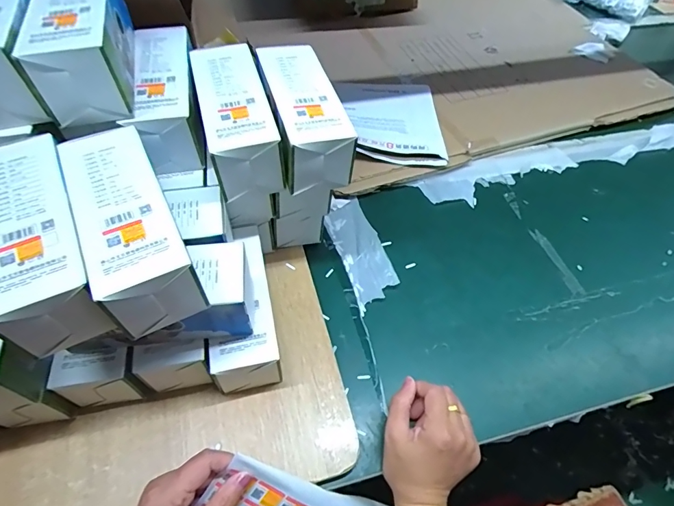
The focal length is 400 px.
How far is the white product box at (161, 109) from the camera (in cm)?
45.4
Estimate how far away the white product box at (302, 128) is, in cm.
45.5
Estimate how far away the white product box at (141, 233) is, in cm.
34.8
